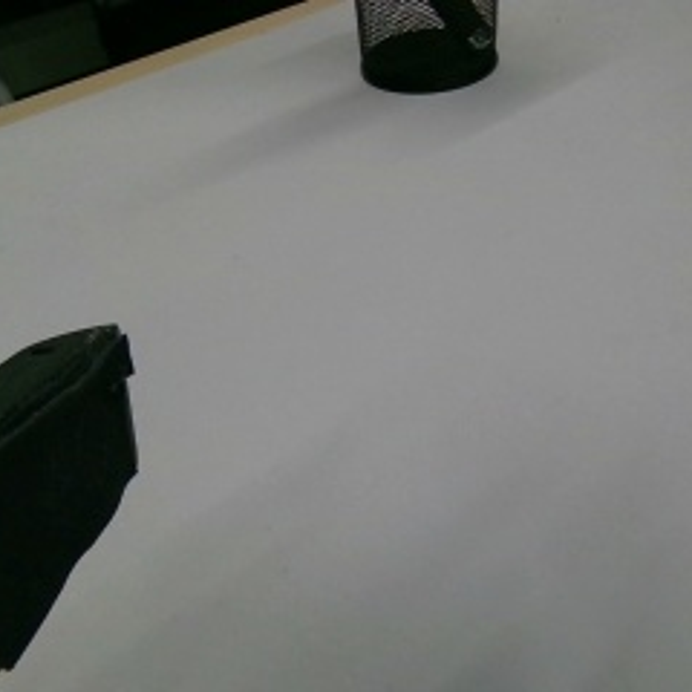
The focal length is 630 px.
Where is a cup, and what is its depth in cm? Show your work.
Pixel: (428, 41)
Edges: (361, 47), (497, 47)
Apparent span = 497 - 361 = 136 px
Actual span ≈ 8.0 cm
Depth = focal length × actual span / apparent span = 630 × 8.0 / 136 = 37.1 cm
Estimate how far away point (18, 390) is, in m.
0.073
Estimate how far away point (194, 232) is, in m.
0.276
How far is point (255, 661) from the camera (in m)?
0.145
